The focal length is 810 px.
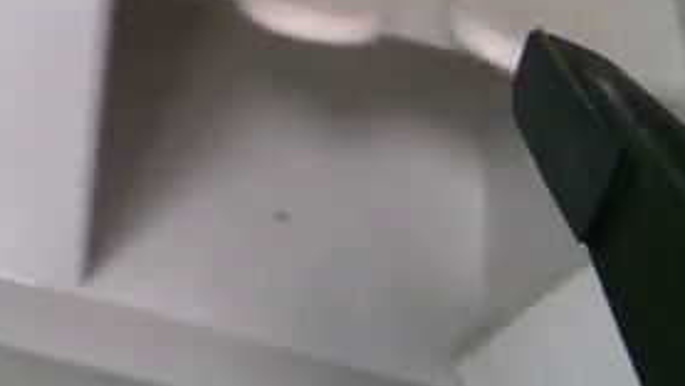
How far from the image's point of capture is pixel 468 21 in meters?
0.360

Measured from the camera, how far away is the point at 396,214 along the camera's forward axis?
56.0 cm

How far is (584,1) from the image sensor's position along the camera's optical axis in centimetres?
38.4

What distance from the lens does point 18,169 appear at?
0.362m

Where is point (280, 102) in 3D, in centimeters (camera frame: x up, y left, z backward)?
(6.3, 4.4, -57.6)

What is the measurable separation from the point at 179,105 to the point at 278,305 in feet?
0.503

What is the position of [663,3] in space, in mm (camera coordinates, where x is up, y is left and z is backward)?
(89, -146, -407)

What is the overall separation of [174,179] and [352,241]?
0.121 m

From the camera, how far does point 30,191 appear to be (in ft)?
1.244

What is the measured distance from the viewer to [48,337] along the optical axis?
0.584 meters

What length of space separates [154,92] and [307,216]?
0.137 metres

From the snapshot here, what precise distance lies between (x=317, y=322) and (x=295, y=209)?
0.246 feet

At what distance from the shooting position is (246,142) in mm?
554

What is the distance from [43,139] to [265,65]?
270mm

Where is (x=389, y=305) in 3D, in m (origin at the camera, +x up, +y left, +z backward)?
(-0.068, -0.026, -0.531)

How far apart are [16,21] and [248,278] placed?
0.890 feet

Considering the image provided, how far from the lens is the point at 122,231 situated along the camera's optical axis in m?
0.501

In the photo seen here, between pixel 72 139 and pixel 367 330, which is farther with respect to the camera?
pixel 367 330

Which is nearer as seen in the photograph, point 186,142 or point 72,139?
point 72,139

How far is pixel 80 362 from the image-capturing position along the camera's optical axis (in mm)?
590
